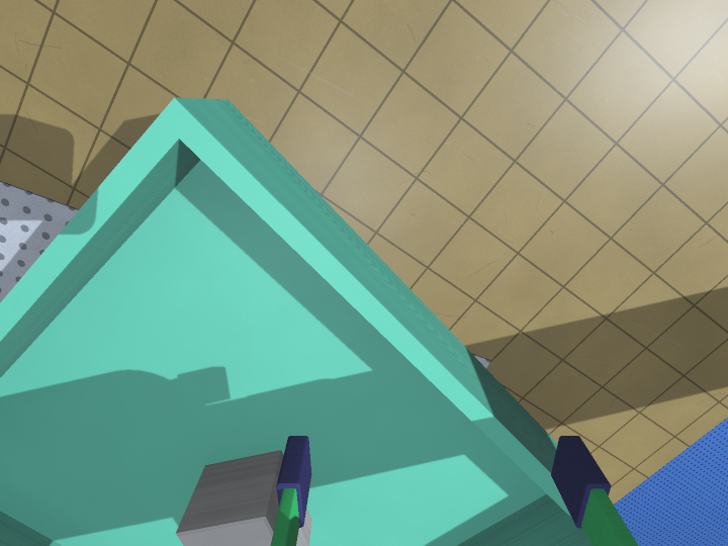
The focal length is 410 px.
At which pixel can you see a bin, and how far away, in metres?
(247, 363), 0.203 metres

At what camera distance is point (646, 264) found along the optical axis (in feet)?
0.619

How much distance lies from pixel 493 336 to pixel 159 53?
188mm

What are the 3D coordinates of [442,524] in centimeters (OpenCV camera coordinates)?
(4.7, 15.1, 24.7)

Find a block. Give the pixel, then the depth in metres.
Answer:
(237,505), 0.197 metres

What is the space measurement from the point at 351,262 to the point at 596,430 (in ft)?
0.588

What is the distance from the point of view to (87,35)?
153 millimetres

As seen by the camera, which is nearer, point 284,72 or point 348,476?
point 284,72

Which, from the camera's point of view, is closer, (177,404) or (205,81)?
(205,81)

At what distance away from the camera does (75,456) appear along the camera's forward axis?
0.226m

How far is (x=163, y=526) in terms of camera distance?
0.247 m

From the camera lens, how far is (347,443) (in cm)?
22.3

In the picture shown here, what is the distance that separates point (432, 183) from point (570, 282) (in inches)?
3.22

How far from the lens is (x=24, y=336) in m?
0.170

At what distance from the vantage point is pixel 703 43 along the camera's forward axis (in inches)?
6.10

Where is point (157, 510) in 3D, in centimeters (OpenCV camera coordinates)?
(-12.2, 14.0, 24.2)

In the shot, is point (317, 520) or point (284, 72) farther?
point (317, 520)

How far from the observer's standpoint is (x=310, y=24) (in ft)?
0.499

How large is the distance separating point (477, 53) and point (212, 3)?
99 mm
